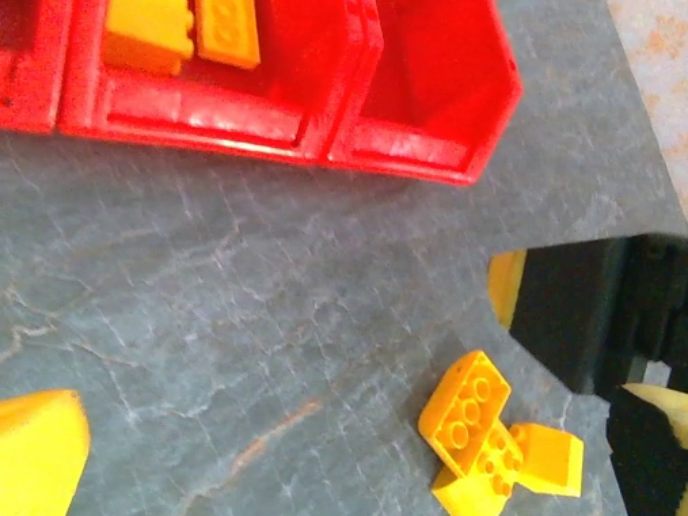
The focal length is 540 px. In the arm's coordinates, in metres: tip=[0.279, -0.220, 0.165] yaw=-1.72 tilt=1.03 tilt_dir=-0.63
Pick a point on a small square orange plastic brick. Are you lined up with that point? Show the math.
Small square orange plastic brick: pixel (227, 35)
Going straight down, the gripper lands at: (109, 435)
Gap right in the picture ≈ 0.025 m
Gap up in the picture ≈ 0.198 m
Picture right, in the arm's axes = (cos(yaw), sin(yaw)) = (cos(-1.72), sin(-1.72)) = (-0.149, -0.989)
Picture up, in the arm's axes = (-sin(yaw), cos(yaw)) = (0.989, -0.149)
Move = gap right × picture right + gap up × picture up = 0.025 × (-0.149, -0.989) + 0.198 × (0.989, -0.149) = (0.192, -0.054) m
Target = tip + move = (0.279, -0.220) + (0.192, -0.054) = (0.471, -0.274) m
Length of the move = √(0.192² + (-0.054)²) = 0.199 m
Lined up (within 0.02 m)? 0.199 ≥ 0.02, so no
